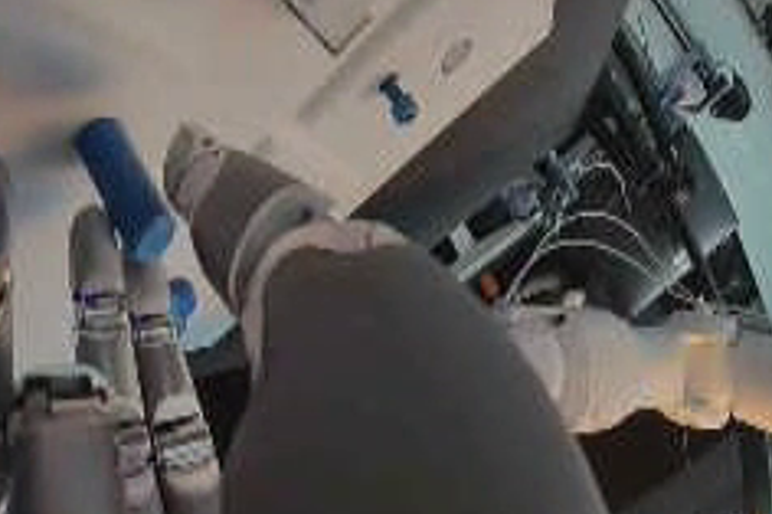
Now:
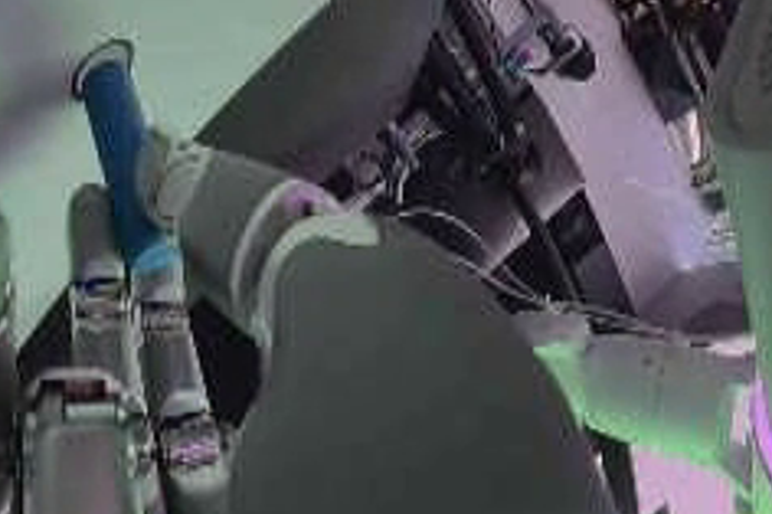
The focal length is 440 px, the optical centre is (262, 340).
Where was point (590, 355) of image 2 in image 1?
[734, 348]
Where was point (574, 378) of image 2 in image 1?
[718, 368]
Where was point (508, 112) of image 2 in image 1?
[666, 142]
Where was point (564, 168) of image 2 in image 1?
[720, 207]
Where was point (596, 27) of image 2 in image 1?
[749, 65]
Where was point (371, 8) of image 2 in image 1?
[569, 41]
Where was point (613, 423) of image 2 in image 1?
[753, 411]
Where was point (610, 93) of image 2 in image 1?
[765, 135]
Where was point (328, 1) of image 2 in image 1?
[548, 35]
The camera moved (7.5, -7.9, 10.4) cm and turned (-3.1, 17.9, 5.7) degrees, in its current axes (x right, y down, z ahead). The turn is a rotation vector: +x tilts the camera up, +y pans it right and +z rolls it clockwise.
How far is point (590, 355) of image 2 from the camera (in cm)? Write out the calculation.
Same point in image 1: (734, 348)
Lens distortion: too large to triangulate
Depth ≈ 40.5 cm
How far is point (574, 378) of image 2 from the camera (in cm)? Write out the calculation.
Same point in image 1: (718, 368)
Lens distortion: too large to triangulate
Depth ≈ 41.7 cm
